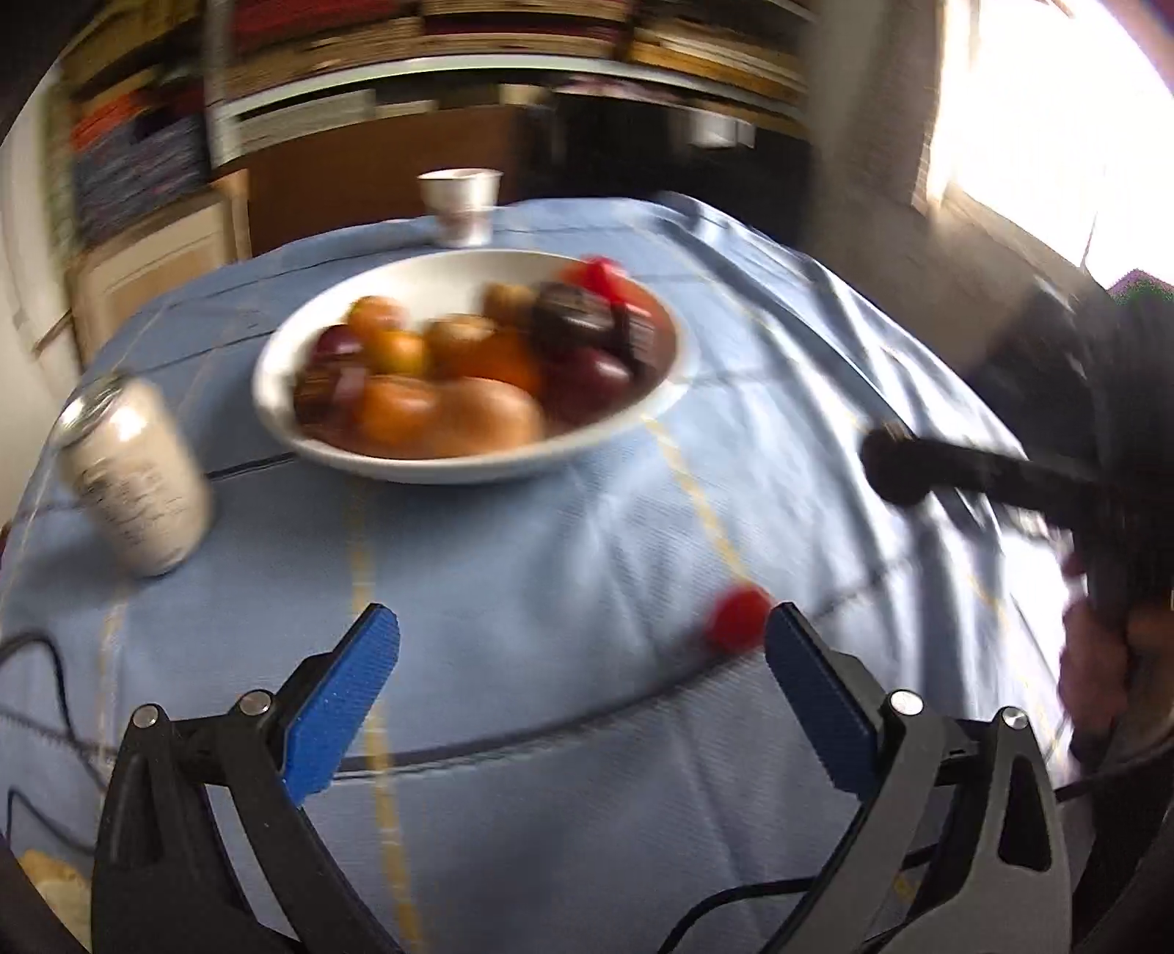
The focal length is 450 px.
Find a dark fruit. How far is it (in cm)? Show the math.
Position in the image: (588, 382)
Opposite edges: (547, 407), (621, 362)
Apparent span = √((621 − 547)² + (407 − 362)²) = 87 px
Real span ≈ 4.3 cm
Distance from the camera = focal length × real span ÷ apparent span = 450 × 4.3 ÷ 87 = 22.2 cm
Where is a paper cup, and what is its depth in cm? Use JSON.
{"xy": [462, 197], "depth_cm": 38.6}
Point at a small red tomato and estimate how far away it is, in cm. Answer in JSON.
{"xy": [735, 627], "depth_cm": 16.2}
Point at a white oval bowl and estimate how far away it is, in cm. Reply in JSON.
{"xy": [442, 282], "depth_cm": 32.2}
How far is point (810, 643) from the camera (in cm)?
8.7
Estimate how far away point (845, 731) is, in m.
0.065
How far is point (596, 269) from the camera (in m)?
0.254
